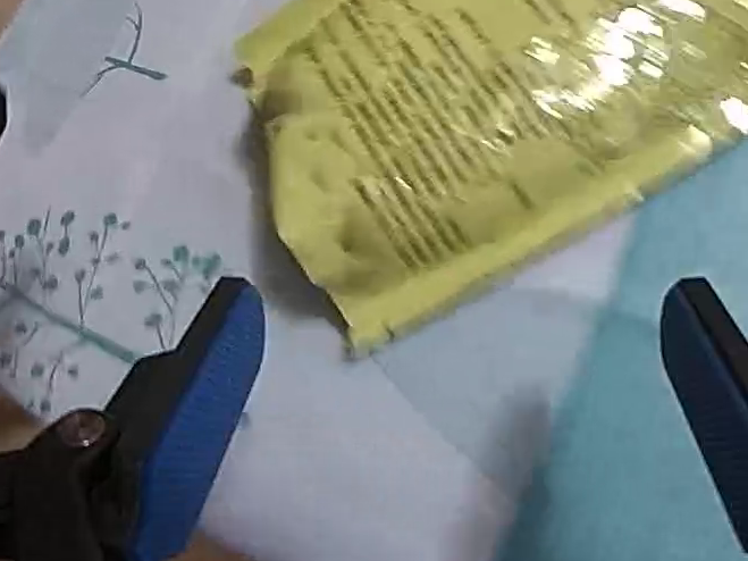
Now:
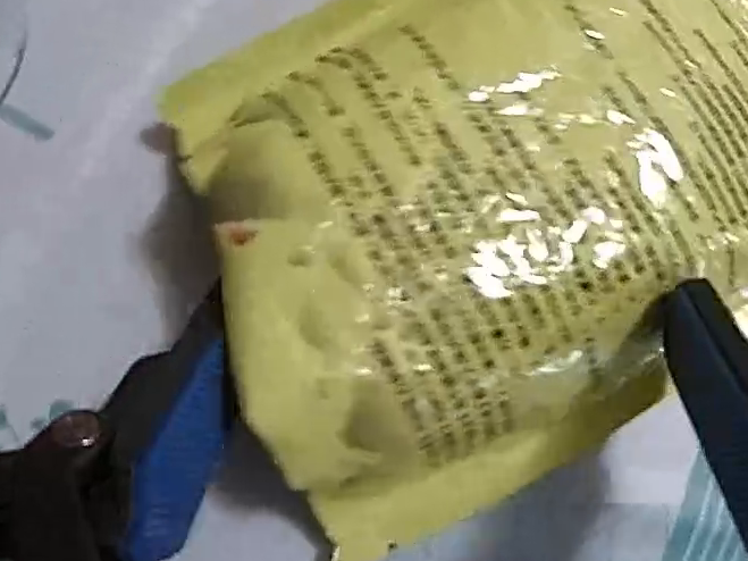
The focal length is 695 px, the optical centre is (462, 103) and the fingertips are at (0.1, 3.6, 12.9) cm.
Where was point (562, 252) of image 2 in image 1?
[488, 117]
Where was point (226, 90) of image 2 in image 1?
[278, 37]
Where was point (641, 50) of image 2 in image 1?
out of view
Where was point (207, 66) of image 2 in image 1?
[266, 21]
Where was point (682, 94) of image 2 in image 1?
out of view
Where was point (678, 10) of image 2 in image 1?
out of view
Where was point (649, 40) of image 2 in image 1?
out of view
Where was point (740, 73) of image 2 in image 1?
out of view
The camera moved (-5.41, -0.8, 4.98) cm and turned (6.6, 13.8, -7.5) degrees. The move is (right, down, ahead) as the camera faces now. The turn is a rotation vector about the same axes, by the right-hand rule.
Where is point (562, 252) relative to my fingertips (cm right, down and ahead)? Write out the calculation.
In image 1: (488, 117)
Lens distortion: small
With the camera's turn undone = (488, 117) rotated by (-6.6, -13.8, 7.5) degrees = (311, 191)
Parallax in x = 311 − 562 = -251 px
Pixels from centre = 311 − 462 = -151 px
Depth = (focal length × move right − pixels from centre × move ahead) / parallax = (695 × (-5.41) − (-151) × 4.98) / (-251) = (-3759.95 − (-751.98)) / (-251) = -3007.97 / (-251) = 12.0 cm
Right of the camera = (x − centre x) × depth / focal length = (562 − 462) × 12.0 / 695 = 1.7 cm
Down from the camera = (y − centre y) × depth / focal length = (252 − 103) × 12.0 / 695 = 2.6 cm
From the fingertips = (right, down, depth) − fingertips = (1.7, 2.6, 12.0) − (0.1, 3.6, 12.9) = (1.6, -1.0, -0.9) cm
If I closed now, would that point be between the fingertips? maybe
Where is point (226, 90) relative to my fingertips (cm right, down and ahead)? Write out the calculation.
In image 1: (278, 37)
Lens distortion: small
With the camera's turn undone = (278, 37) rotated by (-6.6, -13.8, 7.5) degrees = (91, 78)
Parallax in x = 91 − 226 = -135 px
Pixels from centre = 91 − 462 = -371 px
Depth = (focal length × move right − pixels from centre × move ahead) / parallax = (695 × (-5.41) − (-371) × 4.98) / (-135) = (-3759.95 − (-1847.58)) / (-135) = -1912.37 / (-135) = 14.2 cm
Right of the camera ≈ -5.0 cm
Down from the camera ≈ -0.3 cm
From the fingertips = (right, down, depth) − fingertips = (-5.0, -0.3, 14.2) − (0.1, 3.6, 12.9) = (-5.1, -3.9, 1.3) cm
If I closed now, would that point be between the fingertips? no
